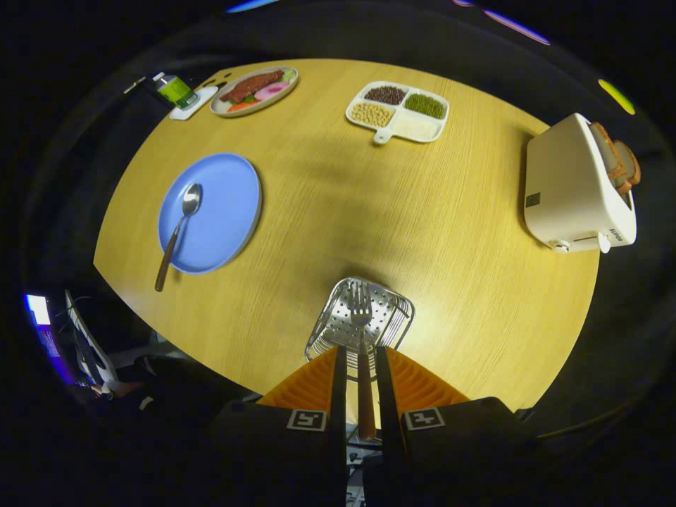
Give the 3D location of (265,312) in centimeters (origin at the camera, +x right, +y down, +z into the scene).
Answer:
(-10.2, 9.2, 30.2)

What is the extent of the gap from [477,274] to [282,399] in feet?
0.93

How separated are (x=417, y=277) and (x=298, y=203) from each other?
0.20 metres

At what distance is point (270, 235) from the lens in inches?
12.48

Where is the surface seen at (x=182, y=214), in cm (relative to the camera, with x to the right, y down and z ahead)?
(-27.7, -8.1, 33.8)

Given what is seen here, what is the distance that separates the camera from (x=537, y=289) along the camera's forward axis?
0.24 meters

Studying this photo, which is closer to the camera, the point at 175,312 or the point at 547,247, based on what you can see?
the point at 547,247

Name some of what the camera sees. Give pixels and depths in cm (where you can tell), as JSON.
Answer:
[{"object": "wire cutlery holder", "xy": [391, 320]}, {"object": "spoon", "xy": [179, 229], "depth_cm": 33.4}, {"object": "fork", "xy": [362, 332]}, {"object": "white toaster", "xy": [572, 190]}, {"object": "blue plate", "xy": [223, 211], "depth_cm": 32.8}, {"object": "small green-labelled box", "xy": [177, 89]}]

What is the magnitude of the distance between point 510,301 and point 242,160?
462 millimetres

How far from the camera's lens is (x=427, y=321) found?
0.874 ft

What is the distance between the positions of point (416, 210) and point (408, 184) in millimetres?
46

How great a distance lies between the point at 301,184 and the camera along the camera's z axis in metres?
0.32

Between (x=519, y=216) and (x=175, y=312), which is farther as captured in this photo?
(x=175, y=312)

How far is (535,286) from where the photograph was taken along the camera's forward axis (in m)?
0.24

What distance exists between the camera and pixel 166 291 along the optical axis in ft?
1.12

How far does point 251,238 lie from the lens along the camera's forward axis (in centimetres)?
32.2

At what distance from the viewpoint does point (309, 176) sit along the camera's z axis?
12.63 inches

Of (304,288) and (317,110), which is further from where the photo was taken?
(317,110)
